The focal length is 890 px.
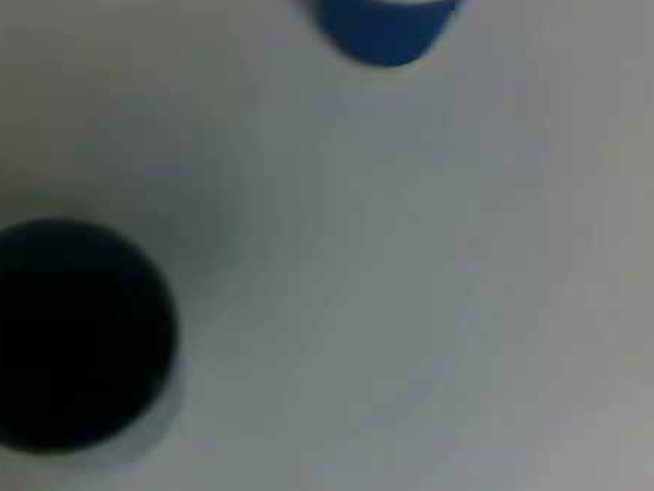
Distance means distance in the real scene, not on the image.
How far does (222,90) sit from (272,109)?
20 mm

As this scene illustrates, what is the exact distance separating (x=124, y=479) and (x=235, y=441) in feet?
0.123

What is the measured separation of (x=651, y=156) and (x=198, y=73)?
0.546ft

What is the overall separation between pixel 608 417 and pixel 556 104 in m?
0.112

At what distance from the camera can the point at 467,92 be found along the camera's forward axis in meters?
0.329

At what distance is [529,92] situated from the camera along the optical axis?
0.332 meters

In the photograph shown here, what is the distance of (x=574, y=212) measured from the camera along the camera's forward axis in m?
0.321

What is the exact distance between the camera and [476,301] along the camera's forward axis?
1.002 ft

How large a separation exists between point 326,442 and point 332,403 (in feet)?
0.040

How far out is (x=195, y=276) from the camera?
301 millimetres

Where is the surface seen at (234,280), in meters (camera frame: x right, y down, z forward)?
(-0.031, 0.012, 0.300)

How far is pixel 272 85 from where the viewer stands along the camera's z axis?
322mm

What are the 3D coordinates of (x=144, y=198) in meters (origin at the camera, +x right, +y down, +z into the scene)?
(-0.063, -0.016, 0.308)

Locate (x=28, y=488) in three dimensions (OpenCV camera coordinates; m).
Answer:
(-0.094, 0.077, 0.280)

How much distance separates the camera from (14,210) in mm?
305

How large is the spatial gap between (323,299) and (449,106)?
0.087 meters

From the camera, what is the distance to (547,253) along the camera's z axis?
315mm

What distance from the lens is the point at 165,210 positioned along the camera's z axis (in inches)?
12.07
